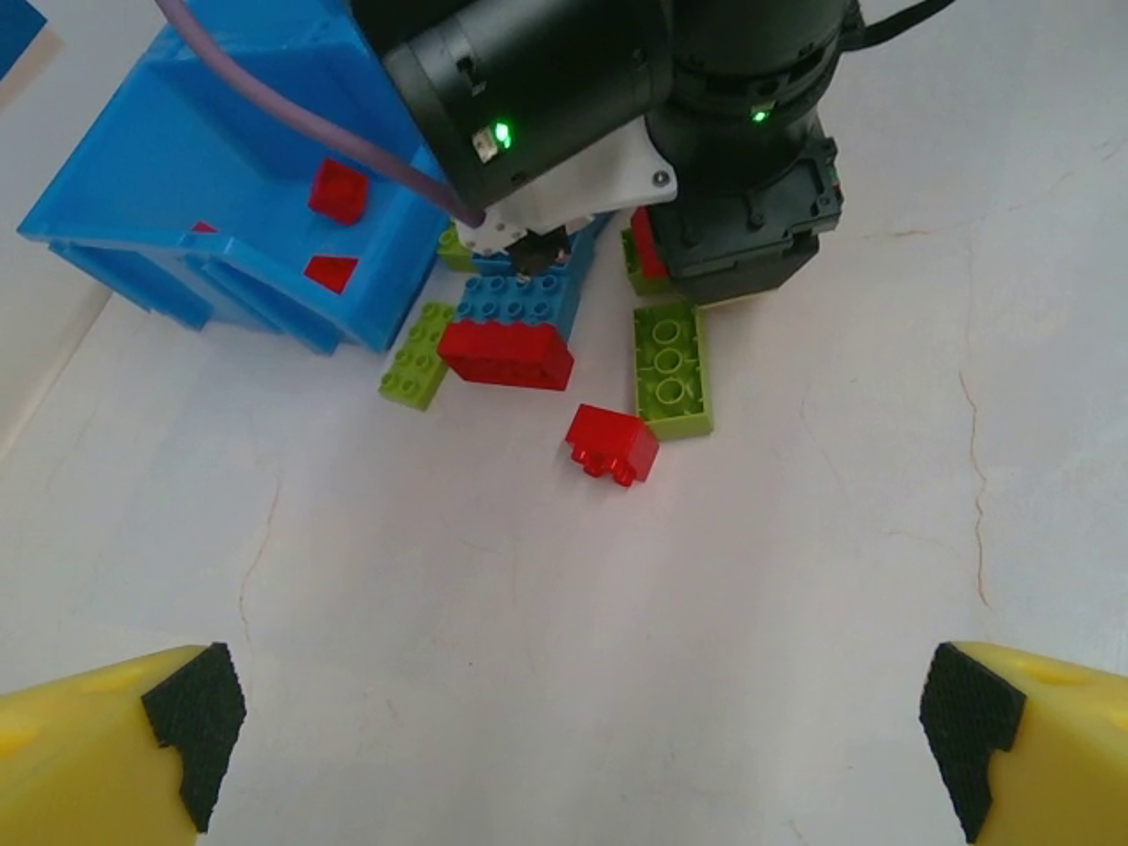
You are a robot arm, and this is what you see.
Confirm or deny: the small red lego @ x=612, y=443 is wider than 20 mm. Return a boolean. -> True
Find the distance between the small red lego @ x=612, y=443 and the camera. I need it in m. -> 0.300 m.
